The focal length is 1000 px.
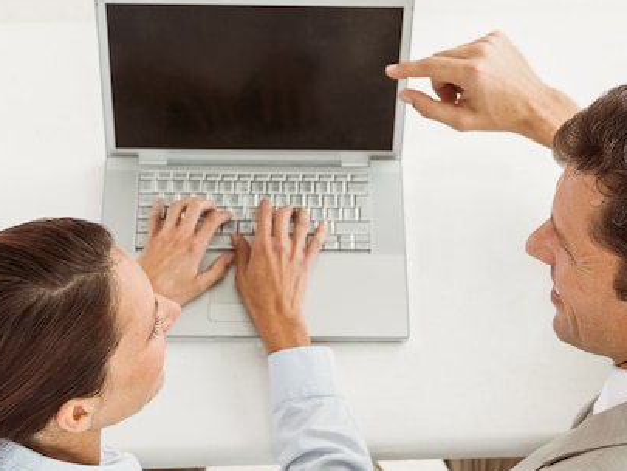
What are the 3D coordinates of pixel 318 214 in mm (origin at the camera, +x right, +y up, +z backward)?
(7, 30, -1432)

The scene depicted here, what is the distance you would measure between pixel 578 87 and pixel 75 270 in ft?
3.07

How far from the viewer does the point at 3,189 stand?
145 centimetres

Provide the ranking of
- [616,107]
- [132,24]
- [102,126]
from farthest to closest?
[102,126] → [132,24] → [616,107]

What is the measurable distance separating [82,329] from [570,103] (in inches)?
33.4

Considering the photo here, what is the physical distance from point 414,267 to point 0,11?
1686 millimetres

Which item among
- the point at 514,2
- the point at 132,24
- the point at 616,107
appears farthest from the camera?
the point at 514,2

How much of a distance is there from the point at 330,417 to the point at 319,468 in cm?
6

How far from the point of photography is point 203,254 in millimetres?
1377

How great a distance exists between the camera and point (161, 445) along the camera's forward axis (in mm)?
1258

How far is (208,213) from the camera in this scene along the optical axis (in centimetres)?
142

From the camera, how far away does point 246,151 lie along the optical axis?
4.76ft

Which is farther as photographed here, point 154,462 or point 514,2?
point 514,2

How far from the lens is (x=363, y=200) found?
1448 millimetres

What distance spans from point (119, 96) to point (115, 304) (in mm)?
476

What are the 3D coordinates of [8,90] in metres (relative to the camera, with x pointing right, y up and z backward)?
(-0.47, 0.22, -1.55)

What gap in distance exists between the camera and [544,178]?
59.3 inches

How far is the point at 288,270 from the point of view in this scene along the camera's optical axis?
53.1 inches

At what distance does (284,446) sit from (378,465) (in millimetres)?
589

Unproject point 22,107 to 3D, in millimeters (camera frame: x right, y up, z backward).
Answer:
(-448, 197, -1540)

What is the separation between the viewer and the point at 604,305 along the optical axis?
45.0 inches

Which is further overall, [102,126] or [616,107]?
[102,126]
